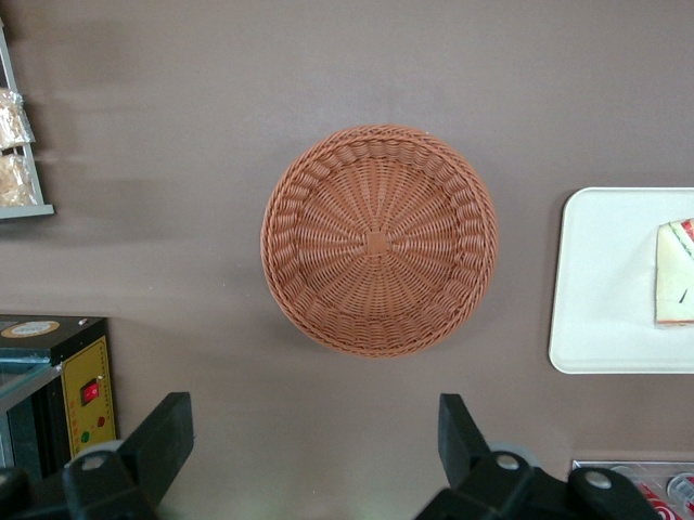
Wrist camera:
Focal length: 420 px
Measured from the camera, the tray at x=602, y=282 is 58.3 centimetres away.
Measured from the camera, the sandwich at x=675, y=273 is 58.0 centimetres away.
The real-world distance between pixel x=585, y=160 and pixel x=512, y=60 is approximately 16.3 centimetres.
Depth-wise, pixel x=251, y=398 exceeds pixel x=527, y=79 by 9.0 centimetres.
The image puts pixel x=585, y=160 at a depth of 55.3 centimetres.
